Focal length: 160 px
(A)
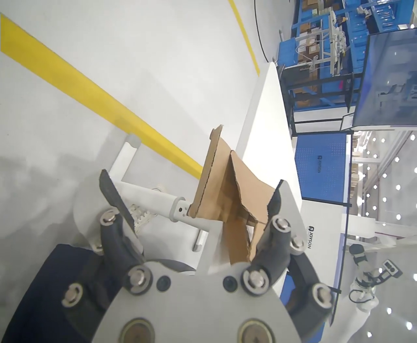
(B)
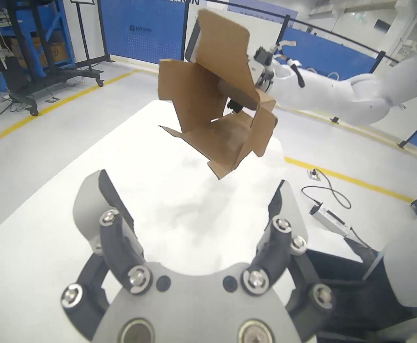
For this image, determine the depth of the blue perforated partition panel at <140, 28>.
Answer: about 96.6 inches
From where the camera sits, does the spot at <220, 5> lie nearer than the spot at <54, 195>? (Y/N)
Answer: N
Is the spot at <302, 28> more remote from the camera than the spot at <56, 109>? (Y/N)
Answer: Y
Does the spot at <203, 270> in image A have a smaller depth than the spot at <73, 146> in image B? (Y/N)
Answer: Y
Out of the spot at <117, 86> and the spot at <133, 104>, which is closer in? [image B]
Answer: the spot at <133, 104>
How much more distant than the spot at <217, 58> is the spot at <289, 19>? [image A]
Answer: about 69.1 inches
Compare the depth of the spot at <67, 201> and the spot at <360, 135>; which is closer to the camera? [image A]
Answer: the spot at <67, 201>
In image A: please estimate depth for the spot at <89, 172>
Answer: about 22.6 inches
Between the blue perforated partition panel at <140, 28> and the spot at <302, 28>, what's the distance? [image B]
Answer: about 100.2 inches
